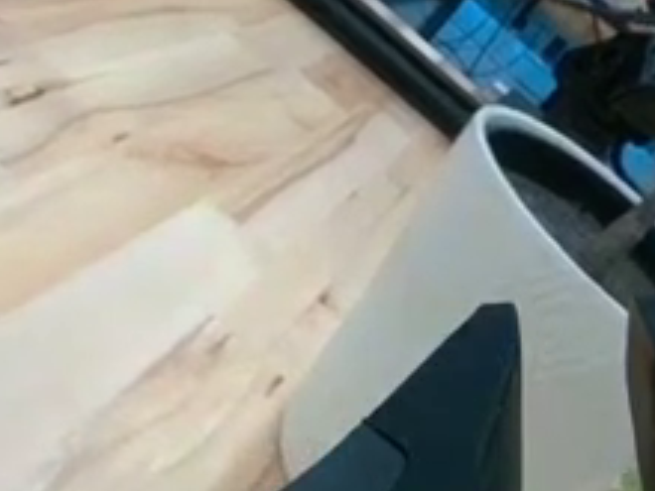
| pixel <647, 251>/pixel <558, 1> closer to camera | Pixel <647, 251> |
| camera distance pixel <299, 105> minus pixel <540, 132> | 24.8 cm |
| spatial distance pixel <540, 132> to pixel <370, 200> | 21.5 cm |
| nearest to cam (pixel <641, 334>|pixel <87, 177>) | Pixel <641, 334> |
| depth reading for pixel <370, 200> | 57.1 cm |
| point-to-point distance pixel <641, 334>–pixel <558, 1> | 202.0 cm |
